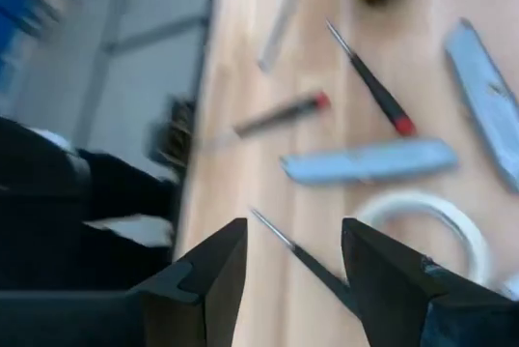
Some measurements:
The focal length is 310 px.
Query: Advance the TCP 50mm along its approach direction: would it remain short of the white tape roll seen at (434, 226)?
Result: yes
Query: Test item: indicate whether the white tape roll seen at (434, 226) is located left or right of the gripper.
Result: right
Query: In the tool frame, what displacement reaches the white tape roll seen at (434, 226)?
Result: 123mm to the right, 69mm down and 119mm forward
